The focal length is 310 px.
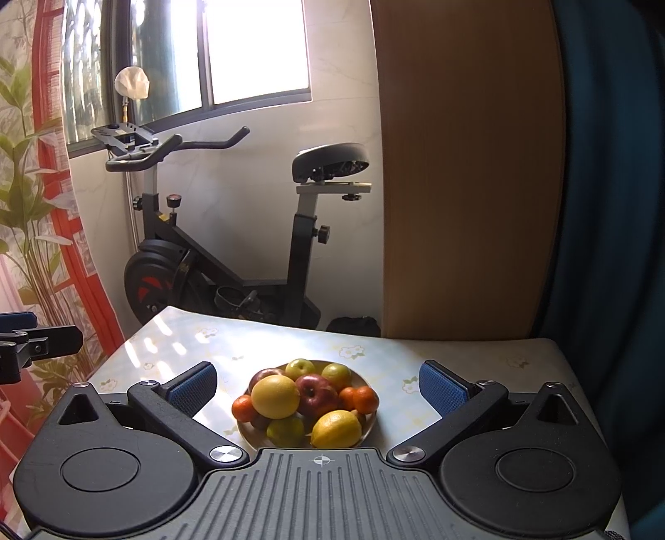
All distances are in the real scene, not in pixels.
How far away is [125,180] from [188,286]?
0.70 metres

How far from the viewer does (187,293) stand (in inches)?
42.56

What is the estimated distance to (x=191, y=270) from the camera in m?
1.04

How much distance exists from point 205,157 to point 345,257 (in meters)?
0.71

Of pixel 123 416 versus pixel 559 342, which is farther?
pixel 559 342

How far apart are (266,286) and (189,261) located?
0.29 m

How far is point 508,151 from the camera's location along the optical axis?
38.5 cm

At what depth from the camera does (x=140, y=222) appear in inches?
51.62

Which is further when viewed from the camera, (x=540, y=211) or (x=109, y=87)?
(x=109, y=87)

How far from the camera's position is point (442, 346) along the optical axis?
1.773ft

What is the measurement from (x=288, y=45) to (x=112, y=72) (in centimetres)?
96.4

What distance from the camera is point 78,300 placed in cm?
74.8

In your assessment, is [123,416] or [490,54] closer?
[123,416]

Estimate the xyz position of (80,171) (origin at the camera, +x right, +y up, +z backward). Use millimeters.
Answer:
(-992, 500, -941)

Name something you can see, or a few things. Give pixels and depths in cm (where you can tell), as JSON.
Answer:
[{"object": "red apple", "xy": [317, 393], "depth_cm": 39.2}, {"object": "tan plate", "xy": [371, 420], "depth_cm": 38.1}, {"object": "green fruit", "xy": [286, 430], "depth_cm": 36.4}, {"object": "lemon", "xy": [337, 429], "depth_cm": 34.5}, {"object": "table", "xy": [478, 374]}, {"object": "big yellow citrus", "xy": [275, 397], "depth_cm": 36.2}]

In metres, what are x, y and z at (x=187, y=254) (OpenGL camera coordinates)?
(-0.458, 0.131, -1.022)

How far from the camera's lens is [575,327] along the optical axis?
43.9cm

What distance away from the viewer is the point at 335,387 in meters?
0.44
